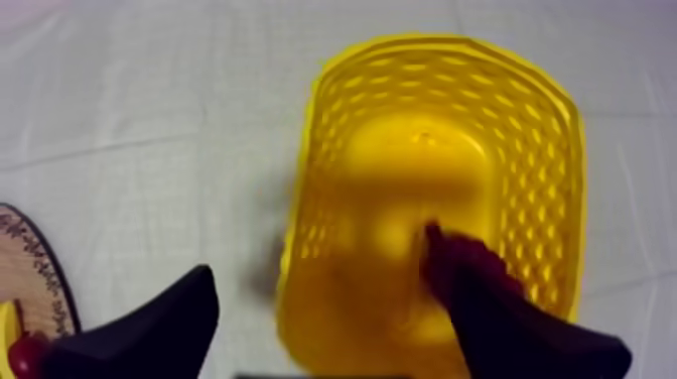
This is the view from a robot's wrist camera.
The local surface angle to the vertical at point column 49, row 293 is 83°.
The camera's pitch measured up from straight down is 10°.
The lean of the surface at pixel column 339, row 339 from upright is 19°.
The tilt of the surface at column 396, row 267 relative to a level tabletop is 2°.
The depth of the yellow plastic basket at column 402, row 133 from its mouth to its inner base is 10.1 cm.
